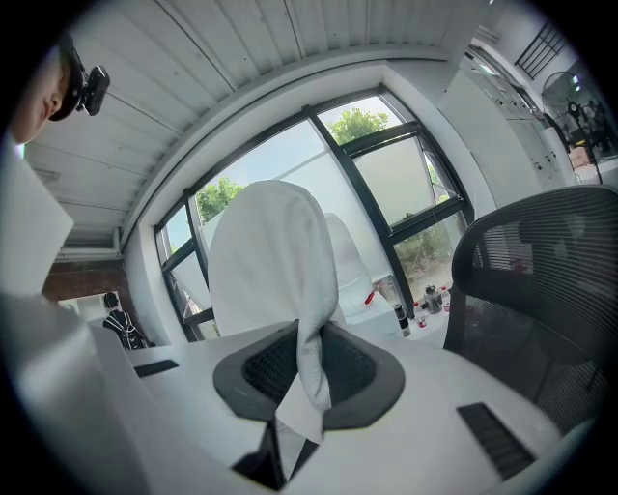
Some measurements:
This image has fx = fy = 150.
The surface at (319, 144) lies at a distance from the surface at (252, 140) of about 0.7 m.
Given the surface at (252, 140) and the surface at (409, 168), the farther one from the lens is the surface at (252, 140).
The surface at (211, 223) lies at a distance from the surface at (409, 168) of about 2.1 m.
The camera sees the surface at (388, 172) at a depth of 1.2 m.
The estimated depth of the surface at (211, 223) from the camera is 1.4 m.
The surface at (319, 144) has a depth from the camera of 1.2 m.
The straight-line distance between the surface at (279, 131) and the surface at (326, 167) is 0.7 m.
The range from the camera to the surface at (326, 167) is 1.2 m.
